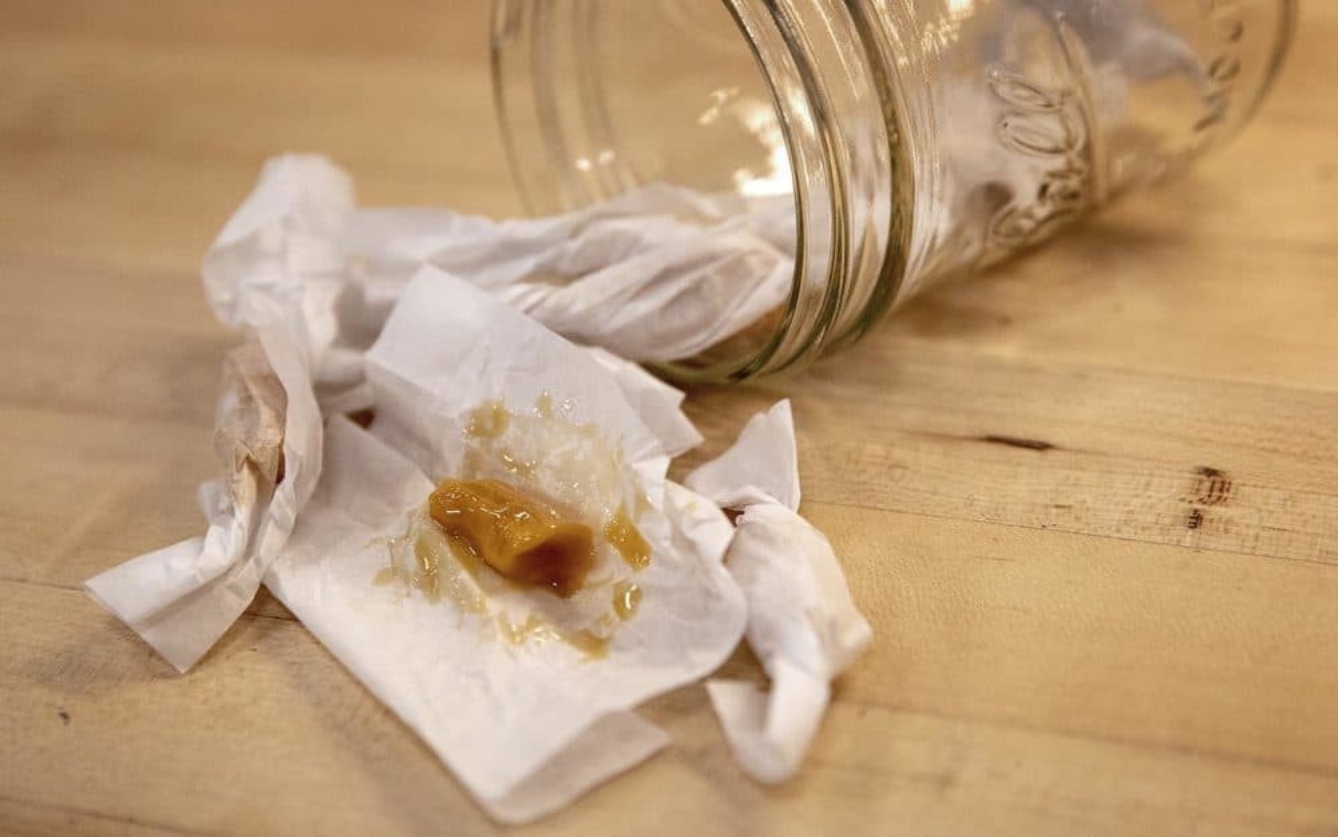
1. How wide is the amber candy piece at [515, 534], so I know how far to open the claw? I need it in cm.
Approximately 1.2 centimeters
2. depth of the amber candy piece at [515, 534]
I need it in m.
Approximately 0.317 meters
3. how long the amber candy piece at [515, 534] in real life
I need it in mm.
Approximately 26 millimeters
